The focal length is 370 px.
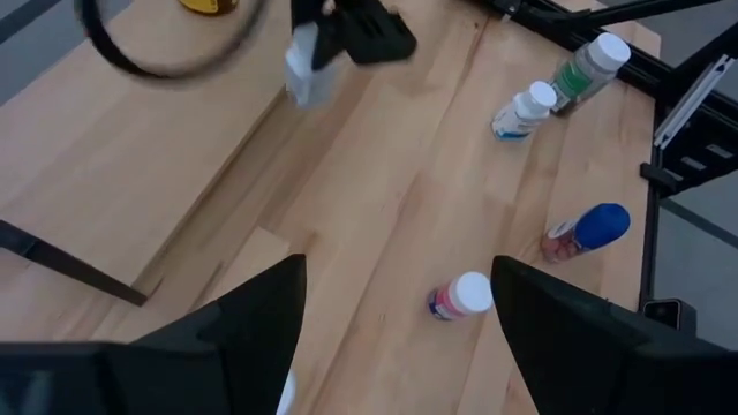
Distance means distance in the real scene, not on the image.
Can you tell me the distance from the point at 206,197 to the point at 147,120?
9.6cm

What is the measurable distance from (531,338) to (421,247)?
0.359 metres

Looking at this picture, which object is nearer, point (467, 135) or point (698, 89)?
point (467, 135)

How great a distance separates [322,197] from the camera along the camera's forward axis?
17.19 inches

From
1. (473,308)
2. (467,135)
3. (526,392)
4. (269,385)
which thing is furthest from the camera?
(467,135)

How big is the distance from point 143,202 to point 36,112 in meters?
0.139

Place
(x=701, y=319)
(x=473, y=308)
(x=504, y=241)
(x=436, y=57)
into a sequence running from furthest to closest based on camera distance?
(x=701, y=319) → (x=436, y=57) → (x=504, y=241) → (x=473, y=308)

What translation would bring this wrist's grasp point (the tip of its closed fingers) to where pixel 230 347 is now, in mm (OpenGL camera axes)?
(-33, -3, 50)

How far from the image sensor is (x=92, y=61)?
38.4 cm

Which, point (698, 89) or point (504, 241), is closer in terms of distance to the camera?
point (504, 241)

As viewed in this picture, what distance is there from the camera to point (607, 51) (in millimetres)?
501

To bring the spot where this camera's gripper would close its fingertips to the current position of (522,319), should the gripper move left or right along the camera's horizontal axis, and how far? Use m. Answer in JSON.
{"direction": "right", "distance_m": 0.026}

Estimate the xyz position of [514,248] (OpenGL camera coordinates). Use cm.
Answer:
(18.3, -4.8, -47.5)

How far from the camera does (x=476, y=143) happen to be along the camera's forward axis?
0.525m

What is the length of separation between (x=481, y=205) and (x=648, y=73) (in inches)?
18.90

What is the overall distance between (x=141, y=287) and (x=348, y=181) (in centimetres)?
24.3

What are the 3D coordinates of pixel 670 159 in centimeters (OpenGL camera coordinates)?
(61.3, 10.5, -75.6)

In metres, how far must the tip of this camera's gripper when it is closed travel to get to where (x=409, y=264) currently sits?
0.327

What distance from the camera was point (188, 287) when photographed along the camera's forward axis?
1.199 ft

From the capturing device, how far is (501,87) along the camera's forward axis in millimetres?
583

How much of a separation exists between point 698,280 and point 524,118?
5.762ft

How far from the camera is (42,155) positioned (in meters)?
0.338

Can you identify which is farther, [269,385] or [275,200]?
[275,200]

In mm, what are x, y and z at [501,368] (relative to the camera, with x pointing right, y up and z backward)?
(144, -174, -412)

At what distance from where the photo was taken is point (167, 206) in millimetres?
347

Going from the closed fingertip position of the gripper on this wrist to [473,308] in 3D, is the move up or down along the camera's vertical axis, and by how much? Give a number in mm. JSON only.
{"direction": "down", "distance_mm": 71}

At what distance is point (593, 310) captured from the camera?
7.2 cm
